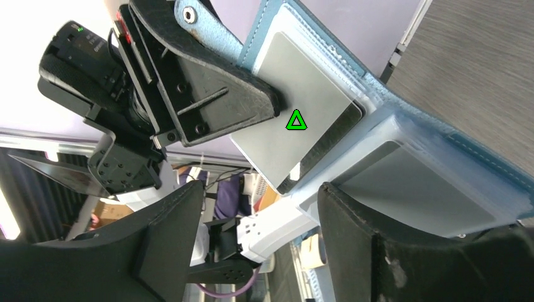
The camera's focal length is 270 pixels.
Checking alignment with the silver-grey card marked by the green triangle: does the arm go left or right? Right
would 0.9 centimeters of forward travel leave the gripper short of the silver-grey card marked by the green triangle Yes
